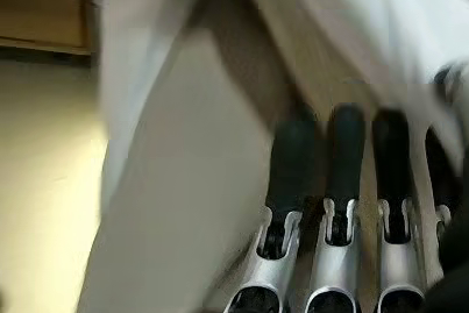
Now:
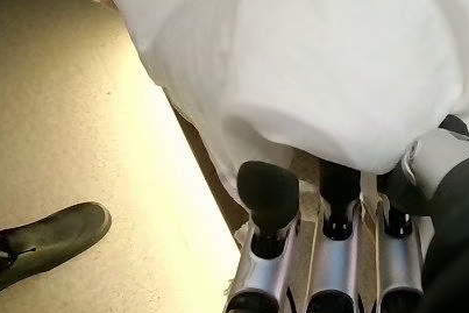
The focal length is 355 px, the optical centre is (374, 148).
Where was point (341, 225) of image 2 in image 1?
moved
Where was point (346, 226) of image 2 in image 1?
moved
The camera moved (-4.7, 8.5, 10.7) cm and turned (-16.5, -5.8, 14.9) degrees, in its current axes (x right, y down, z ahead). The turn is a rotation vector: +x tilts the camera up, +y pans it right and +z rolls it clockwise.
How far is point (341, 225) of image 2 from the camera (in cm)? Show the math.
Match in image 1: it moved, so can't triangulate
Depth ≈ 11.5 cm
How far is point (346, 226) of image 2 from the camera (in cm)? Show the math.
Match in image 1: it moved, so can't triangulate
Depth ≈ 11.5 cm
